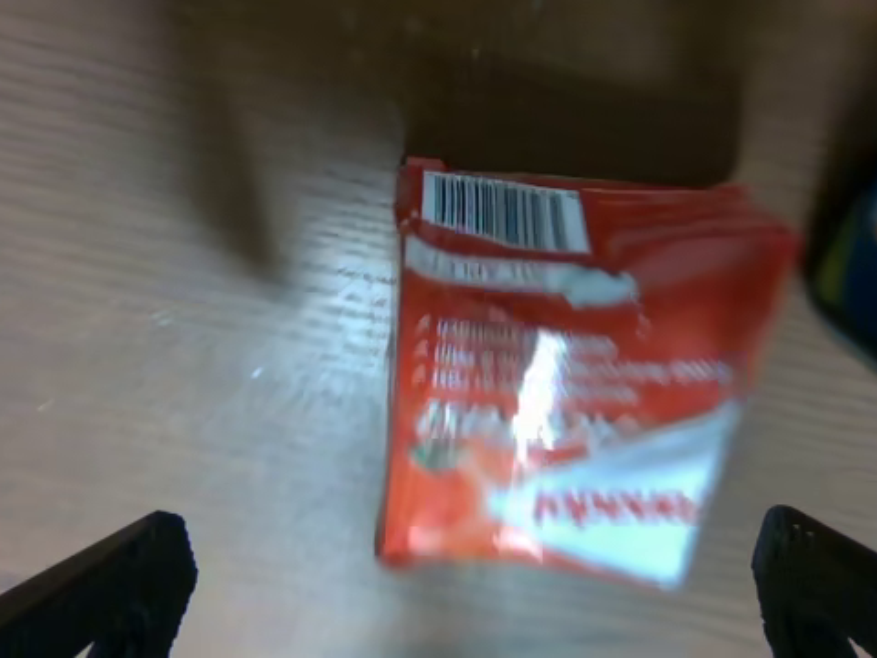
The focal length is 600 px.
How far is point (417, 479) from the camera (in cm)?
11.2
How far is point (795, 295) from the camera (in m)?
0.135
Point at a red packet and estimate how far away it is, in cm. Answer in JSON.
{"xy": [591, 293], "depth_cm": 9.7}
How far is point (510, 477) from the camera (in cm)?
11.2
